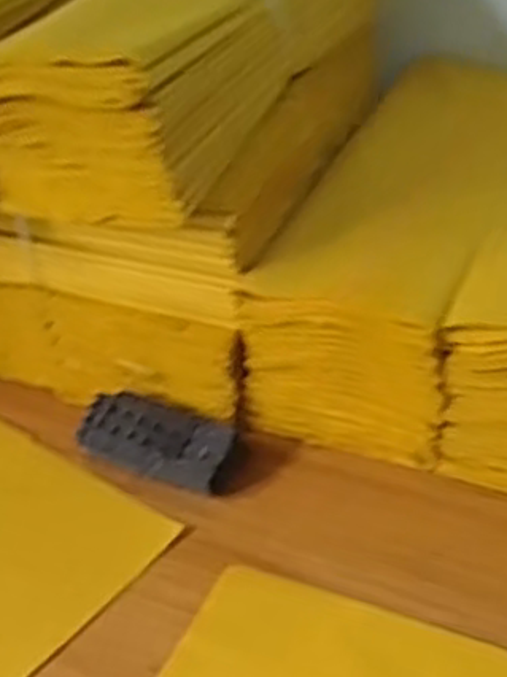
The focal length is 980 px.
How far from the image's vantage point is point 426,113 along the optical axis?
73.8 cm

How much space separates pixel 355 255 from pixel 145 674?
28.4 centimetres

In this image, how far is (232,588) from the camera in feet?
1.881

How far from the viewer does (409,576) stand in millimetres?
577

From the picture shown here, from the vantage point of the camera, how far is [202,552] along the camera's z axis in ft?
1.967

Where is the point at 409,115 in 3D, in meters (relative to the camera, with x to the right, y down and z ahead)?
(0.116, -0.164, 0.737)

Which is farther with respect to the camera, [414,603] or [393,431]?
[393,431]

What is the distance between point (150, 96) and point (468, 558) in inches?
12.68

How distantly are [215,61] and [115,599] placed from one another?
12.51 inches

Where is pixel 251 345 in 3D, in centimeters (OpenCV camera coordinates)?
(-0.1, 0.5, 63.5)

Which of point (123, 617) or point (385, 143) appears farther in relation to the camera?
point (385, 143)

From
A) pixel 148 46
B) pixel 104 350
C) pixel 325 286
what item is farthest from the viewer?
pixel 104 350

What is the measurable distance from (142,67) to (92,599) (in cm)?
30.0

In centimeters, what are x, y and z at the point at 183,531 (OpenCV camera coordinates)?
(-4.4, 12.1, 61.3)

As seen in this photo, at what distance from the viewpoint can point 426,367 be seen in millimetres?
579

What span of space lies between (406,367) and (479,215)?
0.412 ft

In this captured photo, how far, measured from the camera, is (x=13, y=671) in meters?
0.538

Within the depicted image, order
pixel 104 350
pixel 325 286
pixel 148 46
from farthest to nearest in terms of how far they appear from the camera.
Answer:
pixel 104 350
pixel 325 286
pixel 148 46

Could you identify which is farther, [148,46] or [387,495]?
[387,495]

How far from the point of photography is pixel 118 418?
663mm

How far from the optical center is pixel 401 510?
614 millimetres

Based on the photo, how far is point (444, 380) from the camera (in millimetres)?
581

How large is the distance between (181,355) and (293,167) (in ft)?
0.471
